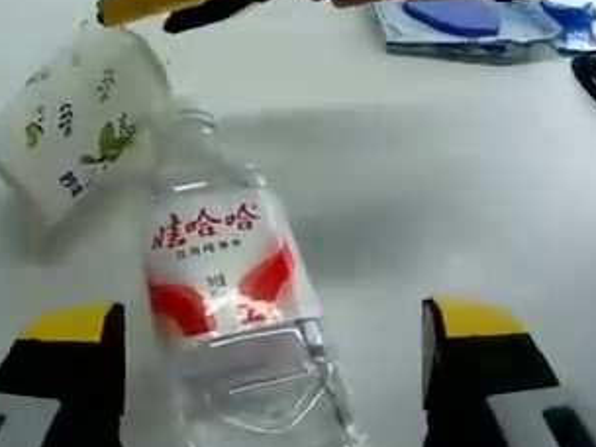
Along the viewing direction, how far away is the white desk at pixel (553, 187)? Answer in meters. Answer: 0.236 m
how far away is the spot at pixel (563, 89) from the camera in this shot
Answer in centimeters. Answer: 31.1 cm
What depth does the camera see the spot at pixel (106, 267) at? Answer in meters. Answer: 0.168 m
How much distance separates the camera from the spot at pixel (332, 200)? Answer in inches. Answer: 8.1 in
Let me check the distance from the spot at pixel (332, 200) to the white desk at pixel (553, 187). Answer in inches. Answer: 6.1 in
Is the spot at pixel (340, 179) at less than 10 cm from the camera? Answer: No
